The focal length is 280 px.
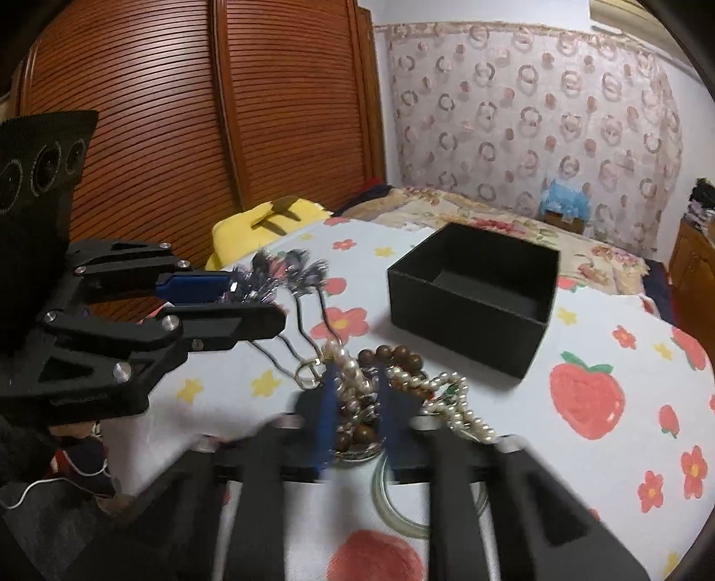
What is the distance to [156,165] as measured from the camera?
1.947ft

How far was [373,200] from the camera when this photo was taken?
121.7cm

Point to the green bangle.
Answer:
[389, 505]

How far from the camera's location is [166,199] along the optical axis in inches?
26.17

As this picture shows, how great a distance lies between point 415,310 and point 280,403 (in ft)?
0.42

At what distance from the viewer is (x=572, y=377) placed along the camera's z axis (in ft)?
0.55

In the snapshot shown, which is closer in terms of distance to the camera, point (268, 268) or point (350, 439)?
point (268, 268)

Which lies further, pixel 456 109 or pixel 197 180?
pixel 456 109

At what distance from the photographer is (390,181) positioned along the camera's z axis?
7.485 feet

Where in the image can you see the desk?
(581, 469)

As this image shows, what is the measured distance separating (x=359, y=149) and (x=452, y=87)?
1.12 meters

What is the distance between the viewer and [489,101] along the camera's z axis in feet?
4.55

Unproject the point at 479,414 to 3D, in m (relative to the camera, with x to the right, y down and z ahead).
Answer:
(0.084, 0.077, 0.163)

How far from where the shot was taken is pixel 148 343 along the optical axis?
0.238 feet

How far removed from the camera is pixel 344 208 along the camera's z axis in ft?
3.88

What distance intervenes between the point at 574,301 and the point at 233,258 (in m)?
0.63

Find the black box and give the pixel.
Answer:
(469, 295)

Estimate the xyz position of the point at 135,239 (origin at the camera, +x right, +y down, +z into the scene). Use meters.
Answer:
(-0.675, -0.190, 0.624)

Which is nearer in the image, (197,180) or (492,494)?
(492,494)

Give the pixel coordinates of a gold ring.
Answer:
(306, 373)

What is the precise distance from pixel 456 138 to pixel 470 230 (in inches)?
77.22
